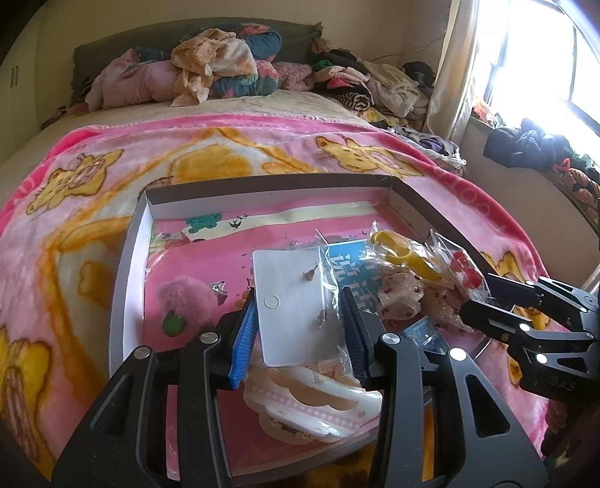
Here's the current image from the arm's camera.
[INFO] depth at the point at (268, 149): 385 mm
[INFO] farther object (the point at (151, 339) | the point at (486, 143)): the point at (486, 143)
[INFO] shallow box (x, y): (128, 263)
